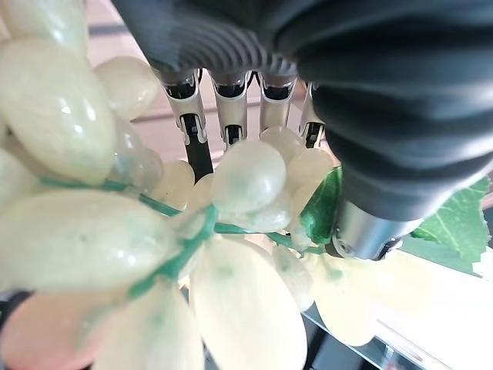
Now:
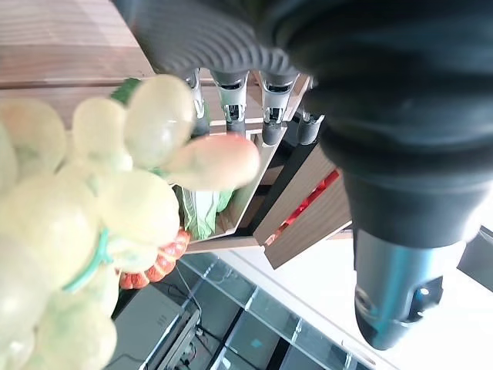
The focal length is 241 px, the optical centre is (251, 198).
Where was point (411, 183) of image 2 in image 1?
on the gripper
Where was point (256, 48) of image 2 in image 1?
on the gripper
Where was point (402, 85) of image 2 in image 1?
on the gripper
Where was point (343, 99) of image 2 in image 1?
on the gripper
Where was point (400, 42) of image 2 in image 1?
on the gripper
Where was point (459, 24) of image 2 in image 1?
on the gripper
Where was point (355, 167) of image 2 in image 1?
on the gripper
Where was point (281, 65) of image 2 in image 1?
on the gripper
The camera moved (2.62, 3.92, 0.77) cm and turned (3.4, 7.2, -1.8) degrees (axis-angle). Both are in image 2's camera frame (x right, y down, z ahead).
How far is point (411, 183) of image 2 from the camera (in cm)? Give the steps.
Match in image 1: it moves with the camera, so can't triangulate
Depth ≈ 4.7 cm
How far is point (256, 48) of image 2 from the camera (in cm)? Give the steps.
Match in image 1: it moves with the camera, so can't triangulate
Depth ≈ 7.4 cm
